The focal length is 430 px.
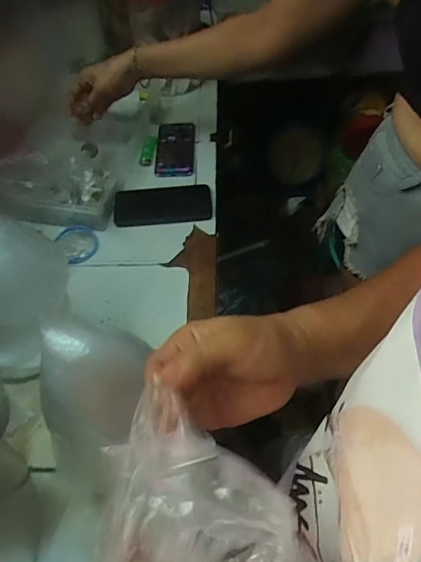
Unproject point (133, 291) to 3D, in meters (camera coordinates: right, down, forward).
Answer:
(-0.124, 0.016, 0.693)

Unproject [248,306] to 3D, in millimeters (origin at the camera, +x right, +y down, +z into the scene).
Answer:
(99, 67, 1131)

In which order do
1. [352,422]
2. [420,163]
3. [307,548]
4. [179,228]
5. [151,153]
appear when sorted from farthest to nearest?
[151,153] → [179,228] → [420,163] → [307,548] → [352,422]

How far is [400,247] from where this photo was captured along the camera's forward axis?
0.70m

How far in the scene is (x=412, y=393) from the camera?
0.21 meters

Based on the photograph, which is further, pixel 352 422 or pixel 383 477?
pixel 352 422

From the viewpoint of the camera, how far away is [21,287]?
452 millimetres

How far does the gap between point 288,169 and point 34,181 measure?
3.132 feet

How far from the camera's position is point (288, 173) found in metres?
1.46

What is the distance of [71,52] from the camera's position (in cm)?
100.6

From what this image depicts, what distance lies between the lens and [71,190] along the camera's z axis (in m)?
0.72

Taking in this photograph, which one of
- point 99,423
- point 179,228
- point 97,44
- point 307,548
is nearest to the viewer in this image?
point 307,548

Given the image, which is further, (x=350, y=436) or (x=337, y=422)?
(x=337, y=422)

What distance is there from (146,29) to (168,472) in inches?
43.05

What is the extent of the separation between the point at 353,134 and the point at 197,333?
119.7 centimetres

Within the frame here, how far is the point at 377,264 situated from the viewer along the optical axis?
2.479 ft

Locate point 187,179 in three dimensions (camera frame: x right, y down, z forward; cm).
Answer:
(-4.1, -18.7, 79.9)

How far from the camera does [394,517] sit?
0.20 metres

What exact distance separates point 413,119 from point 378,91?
690 mm

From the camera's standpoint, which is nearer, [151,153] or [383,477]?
[383,477]

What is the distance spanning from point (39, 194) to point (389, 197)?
548mm

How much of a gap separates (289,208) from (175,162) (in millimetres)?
792

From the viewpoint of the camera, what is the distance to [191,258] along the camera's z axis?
703 mm
